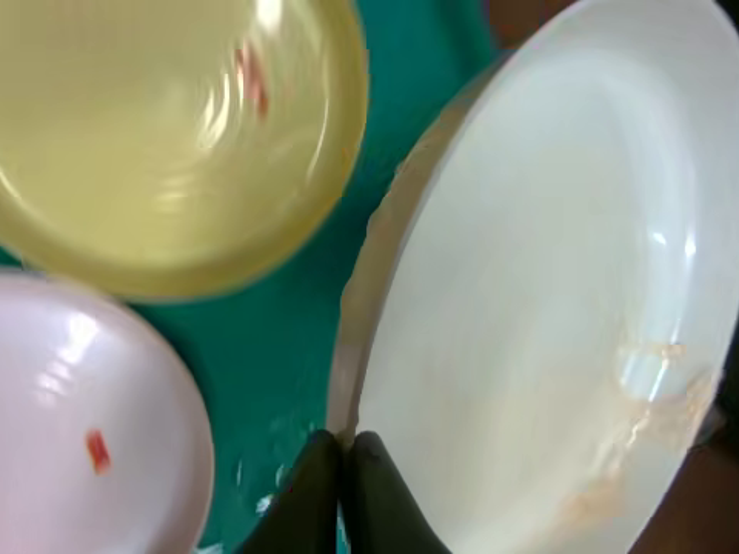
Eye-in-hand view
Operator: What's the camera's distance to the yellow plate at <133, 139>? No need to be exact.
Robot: Around 225 mm.
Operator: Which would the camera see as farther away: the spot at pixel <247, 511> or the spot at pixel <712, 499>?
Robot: I'd go with the spot at pixel <712, 499>.
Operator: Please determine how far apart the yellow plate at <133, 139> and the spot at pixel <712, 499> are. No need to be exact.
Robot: Best guess: 410 mm.
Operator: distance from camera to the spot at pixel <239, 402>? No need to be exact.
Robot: It's roughly 256 mm from the lens.
